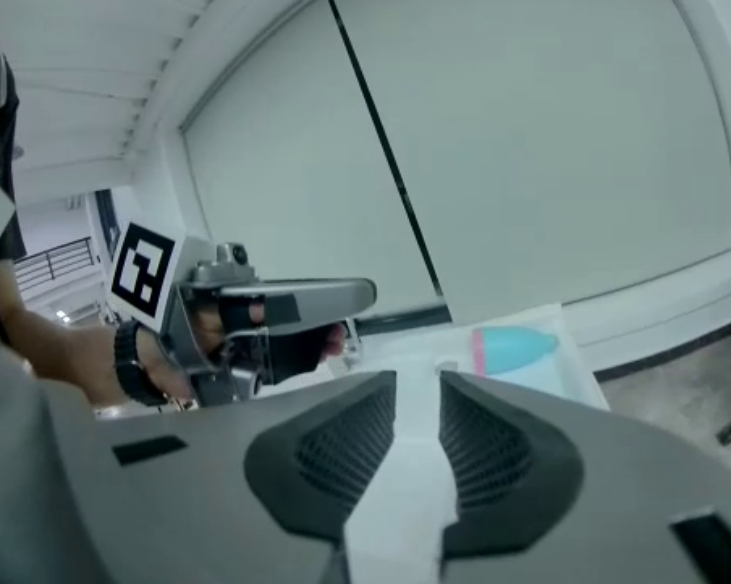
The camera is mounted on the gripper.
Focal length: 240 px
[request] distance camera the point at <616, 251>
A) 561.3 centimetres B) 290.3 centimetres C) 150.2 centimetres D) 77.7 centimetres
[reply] D
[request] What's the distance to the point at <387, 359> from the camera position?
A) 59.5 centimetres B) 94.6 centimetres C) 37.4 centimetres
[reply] A
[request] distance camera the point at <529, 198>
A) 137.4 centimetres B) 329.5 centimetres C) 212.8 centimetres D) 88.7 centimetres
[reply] D
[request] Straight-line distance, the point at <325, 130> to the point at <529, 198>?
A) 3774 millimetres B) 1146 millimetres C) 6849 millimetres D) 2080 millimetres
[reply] B
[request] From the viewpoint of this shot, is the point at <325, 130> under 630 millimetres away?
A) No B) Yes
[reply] A
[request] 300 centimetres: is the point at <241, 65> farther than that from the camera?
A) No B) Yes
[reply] A
